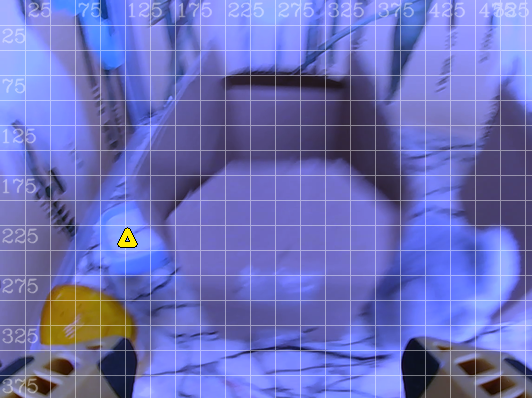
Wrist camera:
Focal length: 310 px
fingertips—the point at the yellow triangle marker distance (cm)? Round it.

Measured from the fingertips, the point at the yellow triangle marker is 31 centimeters away.

